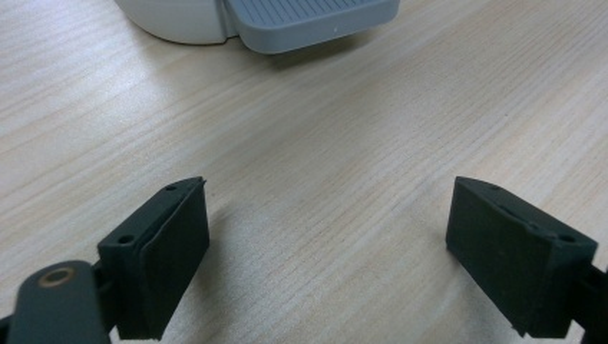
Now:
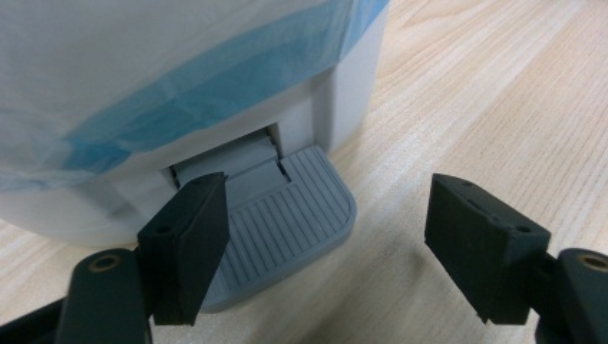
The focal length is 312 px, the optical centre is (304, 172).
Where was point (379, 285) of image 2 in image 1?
[404, 89]
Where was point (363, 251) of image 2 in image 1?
[394, 69]
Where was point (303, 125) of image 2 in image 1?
out of view
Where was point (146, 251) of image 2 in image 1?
on the gripper
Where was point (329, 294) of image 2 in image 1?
[365, 90]
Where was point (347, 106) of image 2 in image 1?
out of view
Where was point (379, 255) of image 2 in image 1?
[406, 73]
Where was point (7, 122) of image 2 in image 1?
out of view
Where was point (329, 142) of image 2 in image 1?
out of view
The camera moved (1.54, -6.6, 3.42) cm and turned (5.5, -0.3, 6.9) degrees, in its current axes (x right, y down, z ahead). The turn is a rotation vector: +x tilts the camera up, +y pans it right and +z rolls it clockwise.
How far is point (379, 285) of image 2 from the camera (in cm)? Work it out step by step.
Same point in image 1: (404, 89)
Lens distortion: small
Corrected for the turn = (404, 89) rotated by (-5.5, 0.3, -6.9) degrees = (395, 109)
Disparity in y = 109 - 285 = -176 px
Pixels from centre = 109 - 172 = -63 px
Depth = (focal length * move down - pixels from centre * move ahead) / disparity = (312 * (-6.6) - (-63) * 3.42) / (-176) = (-2059.2 - (-215.46)) / (-176) = -1843.74 / (-176) = 10.5 cm
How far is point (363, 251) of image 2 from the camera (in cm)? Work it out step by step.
Same point in image 1: (394, 69)
Lens distortion: small
Corrected for the turn = (394, 69) rotated by (-5.5, 0.3, -6.9) degrees = (382, 91)
Disparity in y = 91 - 251 = -160 px
Pixels from centre = 91 - 172 = -81 px
Depth = (focal length * move down - pixels from centre * move ahead) / disparity = (312 * (-6.6) - (-81) * 3.42) / (-160) = (-2059.2 - (-277.02)) / (-160) = -1782.18 / (-160) = 11.1 cm
